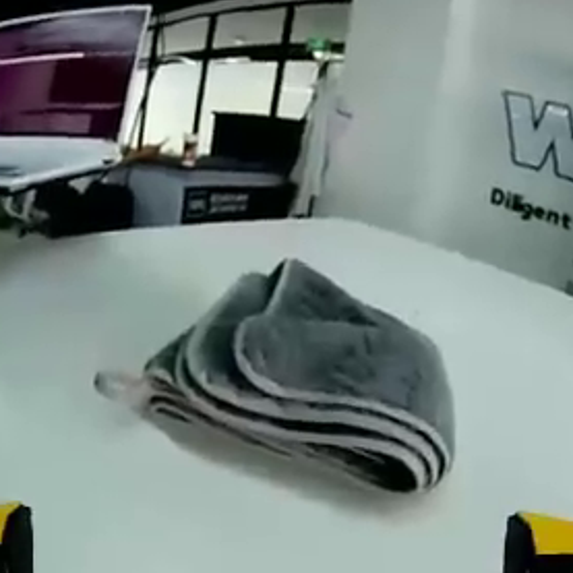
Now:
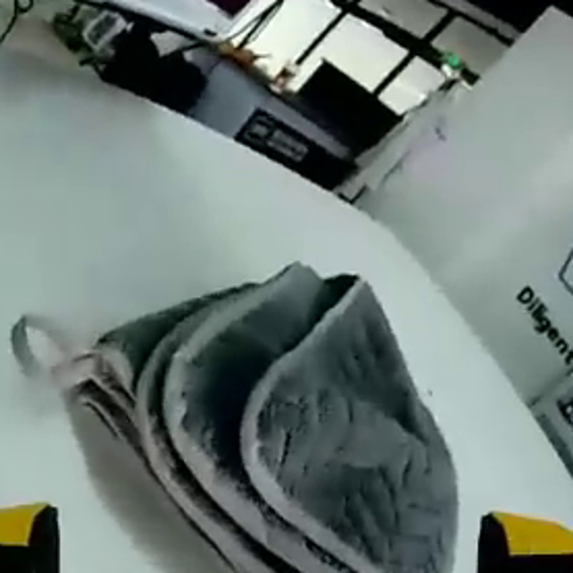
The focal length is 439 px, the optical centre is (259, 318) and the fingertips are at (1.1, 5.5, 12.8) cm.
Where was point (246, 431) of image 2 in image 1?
[240, 363]
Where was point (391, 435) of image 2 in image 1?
[342, 329]
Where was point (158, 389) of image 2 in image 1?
[186, 373]
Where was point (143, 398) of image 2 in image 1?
[182, 383]
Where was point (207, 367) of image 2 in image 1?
[211, 349]
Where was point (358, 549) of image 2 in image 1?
[343, 393]
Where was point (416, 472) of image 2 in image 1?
[376, 343]
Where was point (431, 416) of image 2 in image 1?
[383, 312]
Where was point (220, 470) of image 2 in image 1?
[239, 391]
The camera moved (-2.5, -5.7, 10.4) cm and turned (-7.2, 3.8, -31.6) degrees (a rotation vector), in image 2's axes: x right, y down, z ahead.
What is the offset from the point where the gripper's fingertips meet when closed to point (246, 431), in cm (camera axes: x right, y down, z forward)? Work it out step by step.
Match in image 1: (240, 363)
Lens distortion: small
Corrected for the turn = (240, 363) rotated by (7.2, -3.8, 31.6) degrees = (206, 286)
Shift in y = 286 - 431 = -145 px
Pixels from centre = 286 - 318 = -32 px
Depth = (focal length × move down - pixels from centre × move ahead) / shift = (439 × (-5.7) - (-32) × 10.4) / (-145) = (-2502.3 - (-332.8)) / (-145) = -2169.5 / (-145) = 15.0 cm
Right of the camera = (x - centre x) × depth / focal length = (246 - 259) × 15.0 / 439 = -0.4 cm
Down from the camera = (y - centre y) × depth / focal length = (431 - 318) × 15.0 / 439 = 3.9 cm
Offset = (right, down, depth) - fingertips = (-0.4, 3.9, 15.0) - (1.1, 5.5, 12.8) = (-1.5, -1.6, 2.2) cm
Between the fingers? no
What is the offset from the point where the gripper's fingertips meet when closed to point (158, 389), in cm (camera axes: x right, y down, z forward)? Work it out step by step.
Match in image 1: (186, 373)
Lens distortion: small
Corrected for the turn = (186, 373) rotated by (7.2, -3.8, 31.6) degrees = (154, 266)
Shift in y = 266 - 389 = -123 px
Pixels from centre = 266 - 318 = -52 px
Depth = (focal length × move down - pixels from centre × move ahead) / shift = (439 × (-5.7) - (-52) × 10.4) / (-123) = (-2502.3 - (-540.8)) / (-123) = -1961.5 / (-123) = 15.9 cm
Right of the camera ≈ -3.8 cm
Down from the camera ≈ 2.7 cm
Offset = (right, down, depth) - fingertips = (-3.8, 2.7, 15.9) - (1.1, 5.5, 12.8) = (-4.9, -2.8, 3.1) cm
Between the fingers? no
